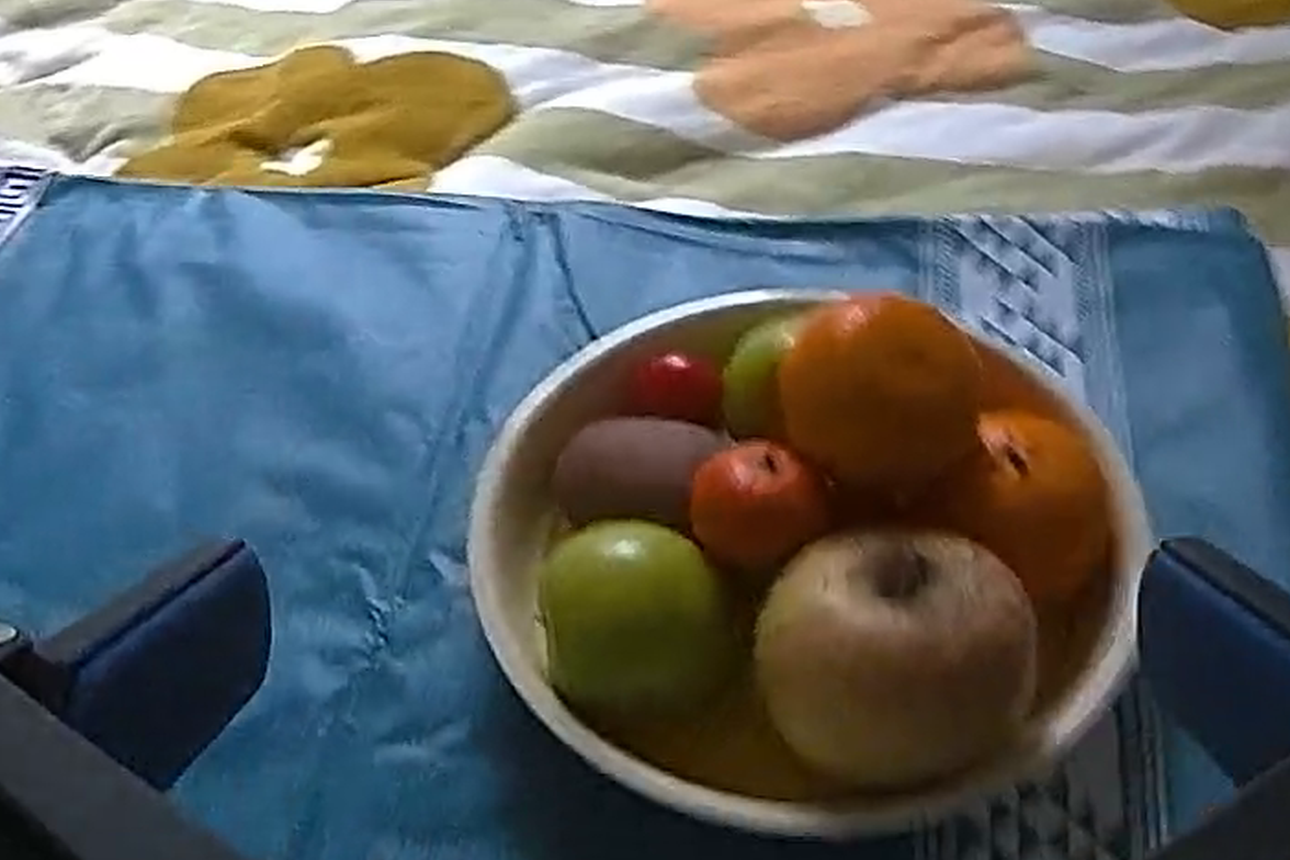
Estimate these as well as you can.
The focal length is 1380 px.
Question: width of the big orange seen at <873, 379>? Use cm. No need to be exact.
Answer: 6

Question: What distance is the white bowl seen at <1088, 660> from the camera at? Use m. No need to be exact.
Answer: 0.36

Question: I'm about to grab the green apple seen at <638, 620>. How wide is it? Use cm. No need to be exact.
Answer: 5

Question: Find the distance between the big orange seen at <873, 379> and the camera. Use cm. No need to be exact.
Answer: 37

